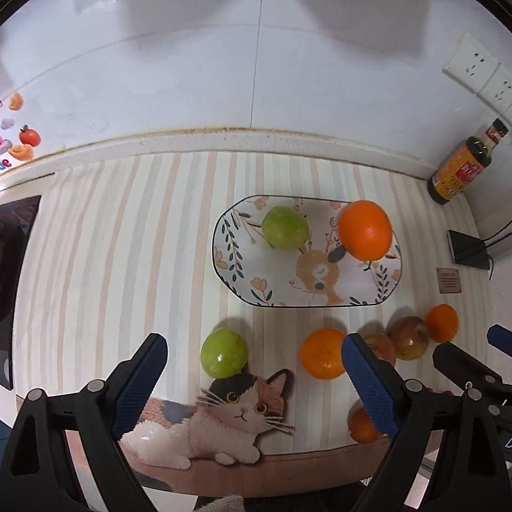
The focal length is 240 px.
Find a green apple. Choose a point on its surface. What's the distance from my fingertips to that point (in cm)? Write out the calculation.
Where the fingertips would meet: at (252, 330), depth ~ 13.1 cm
Green apple: at (223, 351), depth ~ 25.8 cm
Forward = object depth - fingertip depth = 25.8 - 13.1 = 12.7 cm
Right of the fingertips ~ -3.2 cm
Down from the fingertips ~ 5.8 cm
Distance = sqrt(forward**2 + right**2 + down**2) = sqrt(12.7**2 + (-3.2)**2 + 5.8**2) = 14.3 cm
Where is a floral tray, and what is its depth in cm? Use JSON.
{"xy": [267, 276], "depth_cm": 32.2}
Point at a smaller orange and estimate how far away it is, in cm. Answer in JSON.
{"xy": [320, 351], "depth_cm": 26.2}
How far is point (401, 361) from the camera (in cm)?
30.1
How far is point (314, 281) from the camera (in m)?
0.324
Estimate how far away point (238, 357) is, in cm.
26.1
